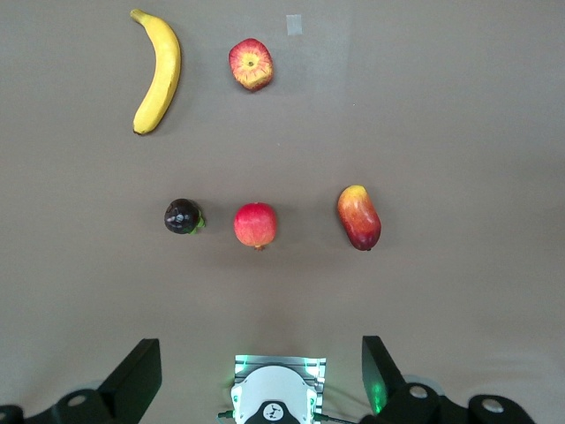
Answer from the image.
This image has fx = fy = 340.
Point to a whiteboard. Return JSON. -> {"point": null}
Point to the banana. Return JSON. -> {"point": [157, 72]}
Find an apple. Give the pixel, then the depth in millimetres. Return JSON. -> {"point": [252, 64], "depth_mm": 519}
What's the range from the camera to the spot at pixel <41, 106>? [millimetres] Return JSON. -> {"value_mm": 587}
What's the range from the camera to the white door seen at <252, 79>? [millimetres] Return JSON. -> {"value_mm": null}
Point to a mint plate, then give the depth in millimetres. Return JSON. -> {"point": null, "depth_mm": null}
